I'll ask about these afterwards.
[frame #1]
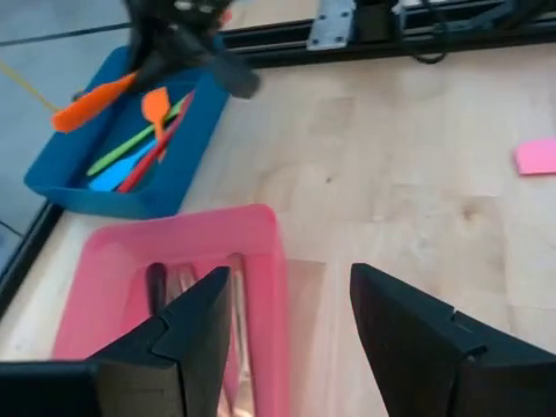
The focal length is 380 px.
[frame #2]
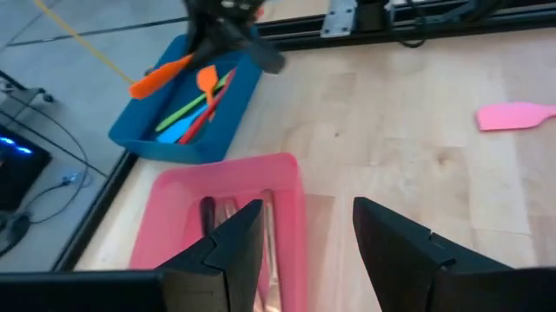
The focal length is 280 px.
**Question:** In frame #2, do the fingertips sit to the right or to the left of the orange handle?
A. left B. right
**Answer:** B

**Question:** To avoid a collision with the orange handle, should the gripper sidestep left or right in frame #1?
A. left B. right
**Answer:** B

